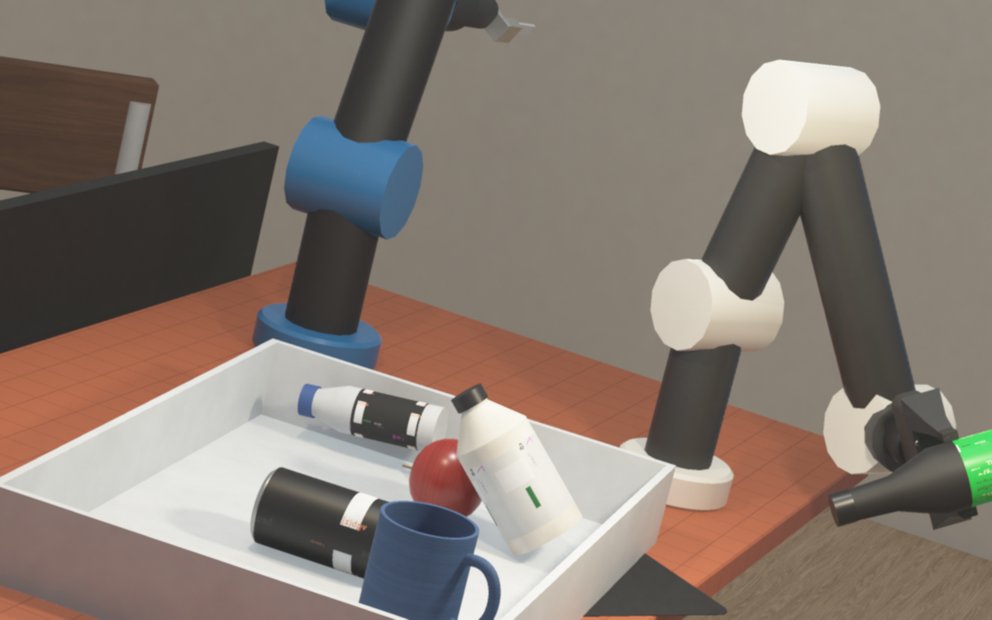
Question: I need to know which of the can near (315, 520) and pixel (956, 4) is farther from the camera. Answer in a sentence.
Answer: That's pixel (956, 4).

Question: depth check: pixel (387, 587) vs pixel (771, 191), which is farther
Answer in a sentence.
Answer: Pixel (771, 191), it's more distant.

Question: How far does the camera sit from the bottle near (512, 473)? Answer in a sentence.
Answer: It's about 2.64 m away.

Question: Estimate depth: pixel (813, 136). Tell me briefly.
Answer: 2.80 m, roughly.

